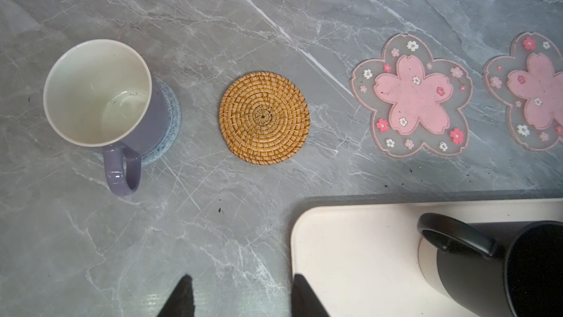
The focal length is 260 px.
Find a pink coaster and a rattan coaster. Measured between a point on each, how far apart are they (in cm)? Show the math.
Pink coaster: at (547, 85), depth ≈ 33.6 cm
Rattan coaster: at (263, 111), depth ≈ 30.7 cm
Offset across the image ≈ 37.0 cm
Depth offset = 33.6 − 30.7 = 2.9 cm
Straight-line distance = √(offset across the image² + depth offset²) = √(37.0² + 2.9²) = 37.1 cm
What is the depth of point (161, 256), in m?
0.274
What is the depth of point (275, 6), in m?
0.345
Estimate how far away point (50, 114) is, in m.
0.208
